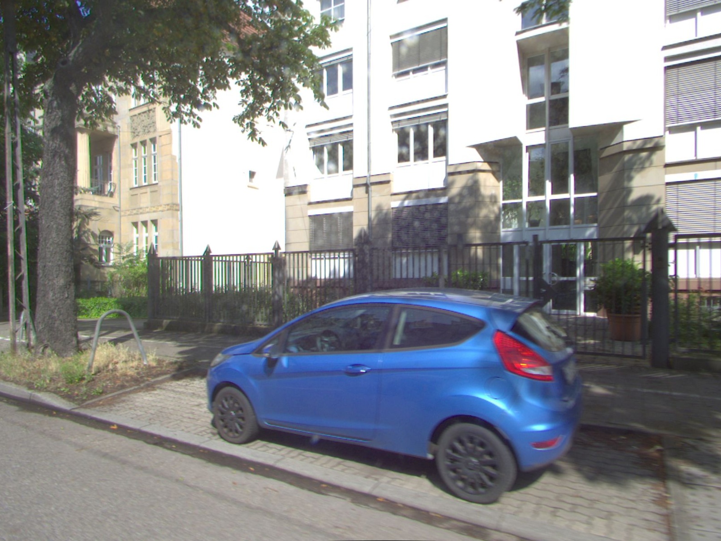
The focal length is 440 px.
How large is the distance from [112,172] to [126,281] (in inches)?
303

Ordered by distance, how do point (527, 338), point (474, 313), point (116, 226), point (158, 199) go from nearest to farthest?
point (527, 338) → point (474, 313) → point (158, 199) → point (116, 226)

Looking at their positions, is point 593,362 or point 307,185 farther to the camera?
point 307,185

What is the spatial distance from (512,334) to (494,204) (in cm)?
1179

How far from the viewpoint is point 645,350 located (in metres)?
7.85

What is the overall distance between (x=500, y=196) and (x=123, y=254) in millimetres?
20382

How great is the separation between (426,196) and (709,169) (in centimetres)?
780

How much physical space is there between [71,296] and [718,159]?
14.7m

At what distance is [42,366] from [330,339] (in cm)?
570

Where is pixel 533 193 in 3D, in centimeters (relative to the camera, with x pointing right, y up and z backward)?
(590, 251, -1481)

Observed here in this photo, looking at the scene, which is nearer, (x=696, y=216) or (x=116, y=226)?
(x=696, y=216)

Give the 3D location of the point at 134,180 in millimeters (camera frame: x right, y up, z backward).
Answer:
(-12098, 4613, -24417)

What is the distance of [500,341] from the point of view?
10.4 ft

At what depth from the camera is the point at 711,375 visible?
601cm

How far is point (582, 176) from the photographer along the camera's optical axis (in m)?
19.3

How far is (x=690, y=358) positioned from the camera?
6302 mm

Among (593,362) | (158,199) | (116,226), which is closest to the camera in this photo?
(593,362)

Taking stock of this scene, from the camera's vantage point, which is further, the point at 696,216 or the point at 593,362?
the point at 696,216

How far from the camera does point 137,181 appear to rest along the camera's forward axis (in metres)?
24.5

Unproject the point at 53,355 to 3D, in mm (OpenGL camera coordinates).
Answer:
(-4884, -1318, -7291)

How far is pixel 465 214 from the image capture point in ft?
46.8

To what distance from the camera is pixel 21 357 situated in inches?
310

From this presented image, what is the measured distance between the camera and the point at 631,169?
1177cm
